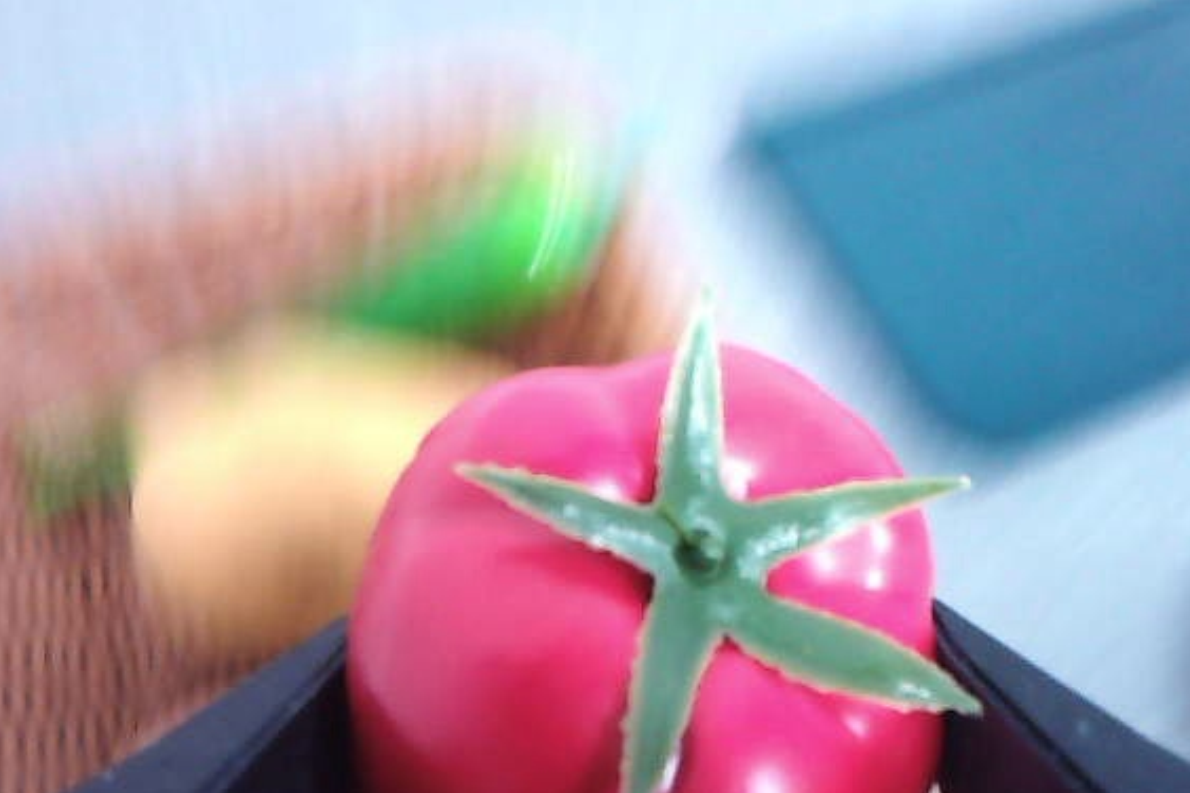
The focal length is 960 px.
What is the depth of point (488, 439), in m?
0.120
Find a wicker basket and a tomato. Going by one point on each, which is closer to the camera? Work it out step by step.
Wicker basket: at (148, 264), depth ≈ 27.2 cm
Tomato: at (498, 654), depth ≈ 10.1 cm
Comparison: 10.1 < 27.2
Closer: tomato
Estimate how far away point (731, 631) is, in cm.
10.3
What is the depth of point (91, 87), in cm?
39.3
